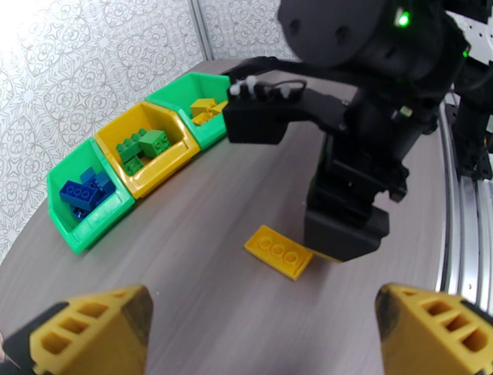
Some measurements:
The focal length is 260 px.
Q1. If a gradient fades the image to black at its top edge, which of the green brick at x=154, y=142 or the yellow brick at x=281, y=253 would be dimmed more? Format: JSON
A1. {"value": "the green brick"}

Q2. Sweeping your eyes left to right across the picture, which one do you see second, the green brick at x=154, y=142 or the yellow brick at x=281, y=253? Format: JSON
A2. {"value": "the yellow brick"}

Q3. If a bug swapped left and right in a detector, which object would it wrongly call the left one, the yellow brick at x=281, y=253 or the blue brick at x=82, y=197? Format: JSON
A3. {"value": "the yellow brick"}

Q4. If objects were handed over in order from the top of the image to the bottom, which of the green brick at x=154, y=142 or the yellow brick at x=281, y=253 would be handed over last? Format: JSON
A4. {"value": "the yellow brick"}

